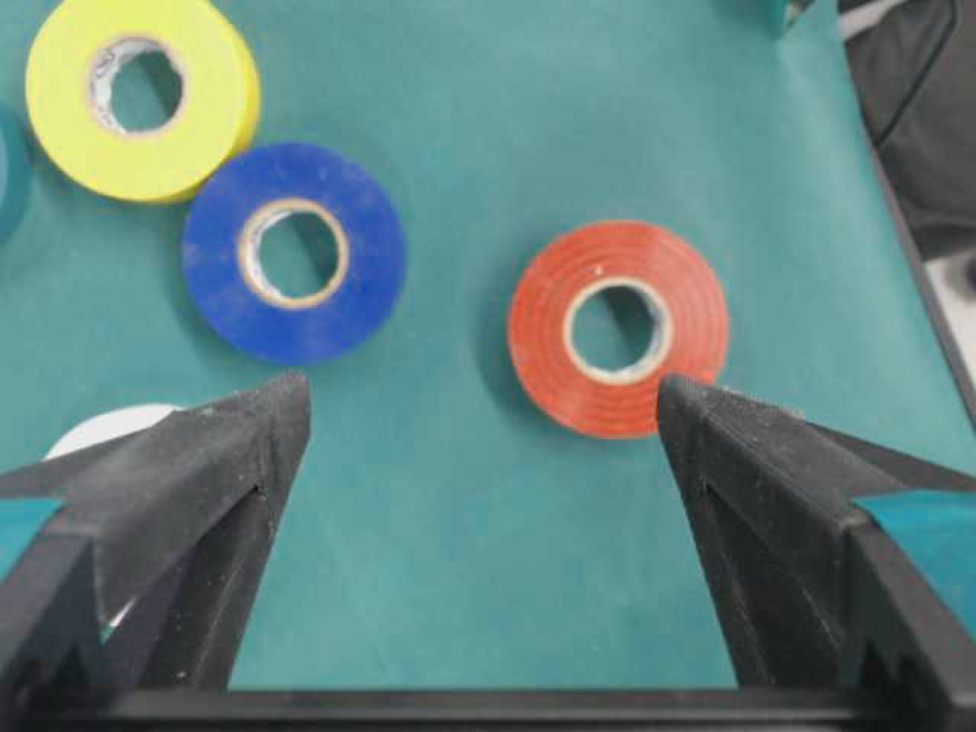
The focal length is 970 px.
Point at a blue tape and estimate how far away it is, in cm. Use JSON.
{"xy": [293, 171], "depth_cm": 32.9}
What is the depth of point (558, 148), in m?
0.35
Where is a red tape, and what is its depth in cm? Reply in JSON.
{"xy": [612, 404], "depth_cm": 33.3}
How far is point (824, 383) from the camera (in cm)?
35.1
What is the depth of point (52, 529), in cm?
9.3
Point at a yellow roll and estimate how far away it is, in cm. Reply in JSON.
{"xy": [89, 38], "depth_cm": 32.6}
